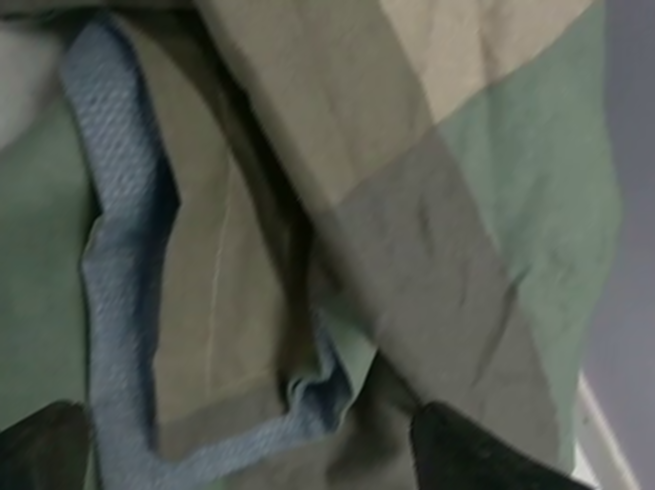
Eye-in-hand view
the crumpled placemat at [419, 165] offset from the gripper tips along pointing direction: 3 inches
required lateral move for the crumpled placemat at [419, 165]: Right
